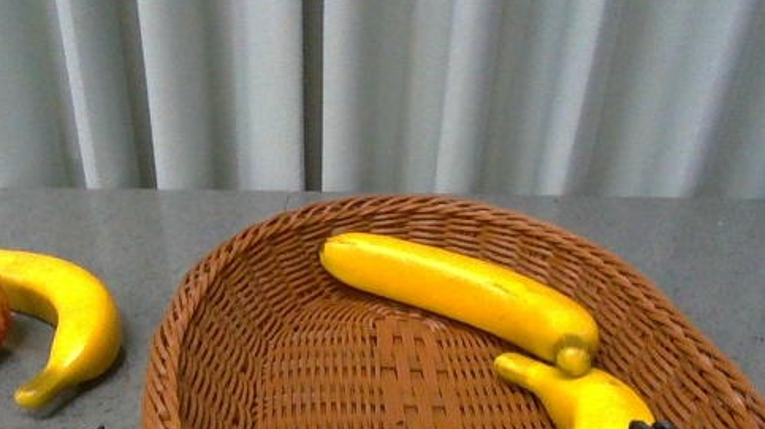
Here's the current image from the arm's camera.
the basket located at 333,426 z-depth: 12.8 inches
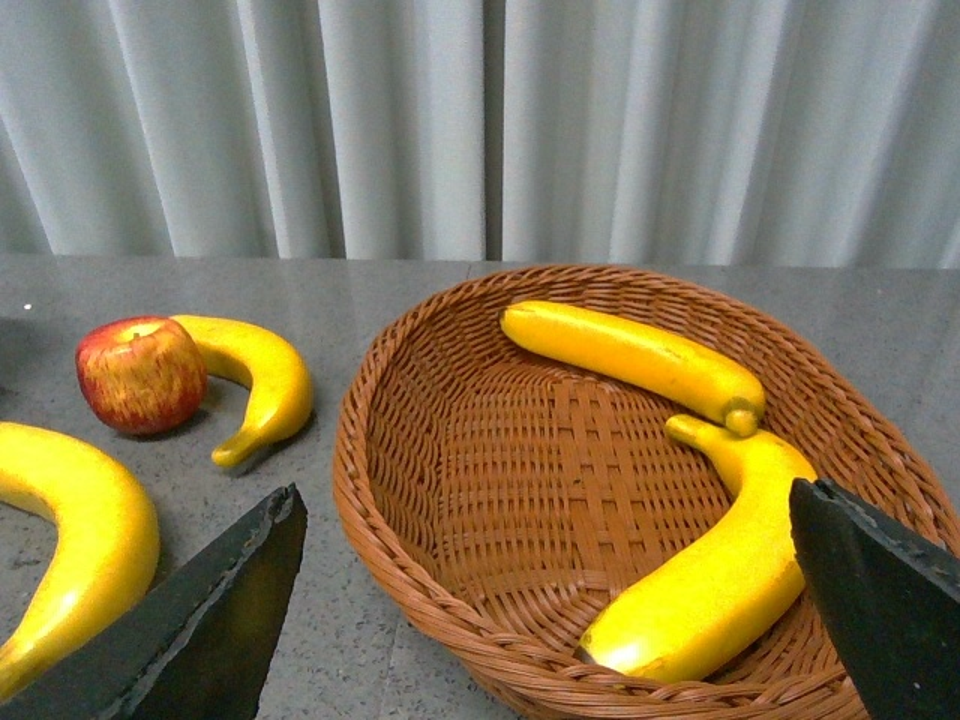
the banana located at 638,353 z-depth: 15.0 inches
